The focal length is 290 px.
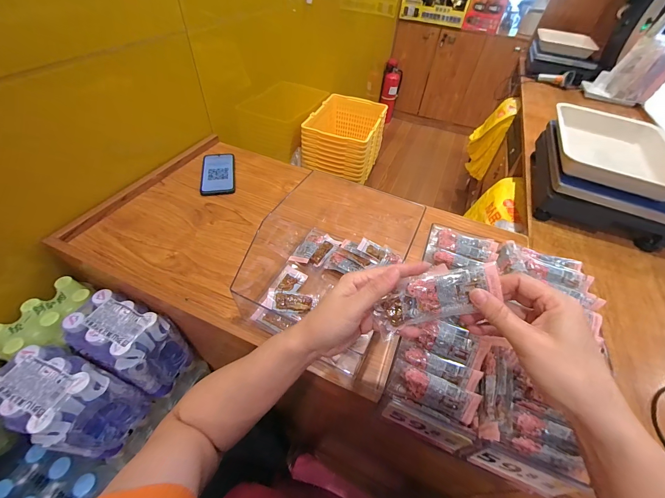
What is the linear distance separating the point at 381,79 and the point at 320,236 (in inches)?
89.75

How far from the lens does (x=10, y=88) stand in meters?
0.476

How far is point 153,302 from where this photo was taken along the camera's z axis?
532mm

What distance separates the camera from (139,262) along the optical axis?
1.792ft

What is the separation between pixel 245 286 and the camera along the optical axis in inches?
19.62

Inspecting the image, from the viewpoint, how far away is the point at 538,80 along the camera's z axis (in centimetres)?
139.0

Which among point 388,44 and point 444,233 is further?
point 388,44

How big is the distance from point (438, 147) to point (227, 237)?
2218mm

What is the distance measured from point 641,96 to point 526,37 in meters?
1.046

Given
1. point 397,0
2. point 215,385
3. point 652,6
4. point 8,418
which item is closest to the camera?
point 215,385

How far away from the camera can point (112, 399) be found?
461 mm

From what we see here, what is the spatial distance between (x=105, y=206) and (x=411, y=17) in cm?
251.2

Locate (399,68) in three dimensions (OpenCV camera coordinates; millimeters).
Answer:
(547, -1478, 2366)

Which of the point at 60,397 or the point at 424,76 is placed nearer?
the point at 60,397

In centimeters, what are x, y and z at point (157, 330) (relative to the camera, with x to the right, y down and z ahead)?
(-30.8, 14.3, 50.6)

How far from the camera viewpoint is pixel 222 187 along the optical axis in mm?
706

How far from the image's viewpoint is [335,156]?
4.349 feet

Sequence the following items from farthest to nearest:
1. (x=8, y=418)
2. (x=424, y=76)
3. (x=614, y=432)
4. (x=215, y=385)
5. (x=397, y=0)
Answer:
(x=424, y=76) → (x=397, y=0) → (x=8, y=418) → (x=215, y=385) → (x=614, y=432)

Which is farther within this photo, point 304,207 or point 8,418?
point 304,207

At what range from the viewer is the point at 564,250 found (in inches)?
25.57

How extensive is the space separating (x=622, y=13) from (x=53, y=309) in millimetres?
2349

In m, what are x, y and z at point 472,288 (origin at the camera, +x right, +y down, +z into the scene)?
(0.128, 0.037, 0.265)
